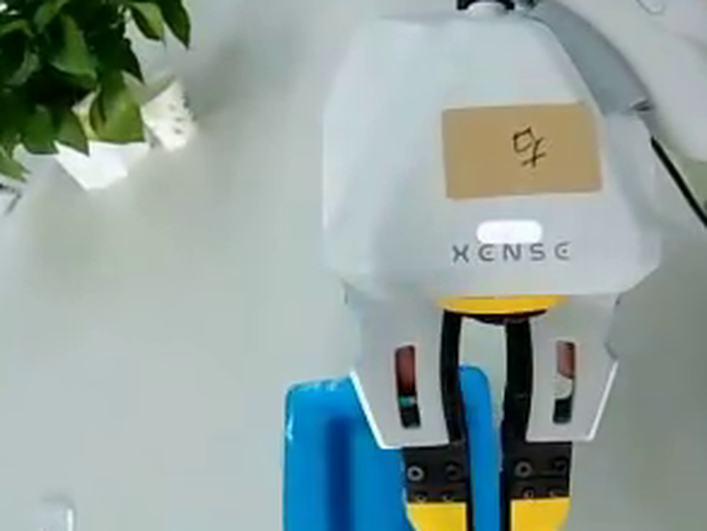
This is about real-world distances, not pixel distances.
Based on this photo, what's the distance between pixel (x=573, y=44) and pixel (x=170, y=174)? Reply in plain English.
Answer:
It comes to 55.7 cm.
How far away does pixel (x=476, y=372) sit from the point where this was shot? Reply in plain English.
Answer:
Its depth is about 27.5 cm.
I'd like to know the distance between pixel (x=498, y=331) and pixel (x=259, y=273). Reply in plain English.
Answer:
Roughly 20.8 cm.
Pixel (x=90, y=162) further away than pixel (x=529, y=107)? Yes or no?
Answer:
Yes.
Could you check which is nearer to the camera, pixel (x=259, y=273) or pixel (x=170, y=174)? Reply in plain English.
Answer:
Pretty sure it's pixel (x=259, y=273).
How far away from the viewer does pixel (x=498, y=331) sit? Reply in plain English.
Answer:
It's 34.1 cm away.
How far back from the lens is pixel (x=573, y=44)? Reply in plain English.
Answer:
About 7.5 cm from the camera.
